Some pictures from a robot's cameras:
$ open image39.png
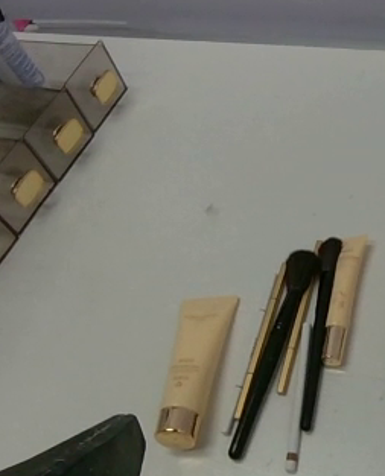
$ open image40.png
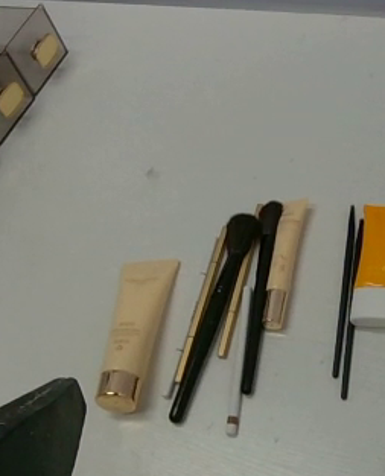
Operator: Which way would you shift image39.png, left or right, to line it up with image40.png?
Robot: left
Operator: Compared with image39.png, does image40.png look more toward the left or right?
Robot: right
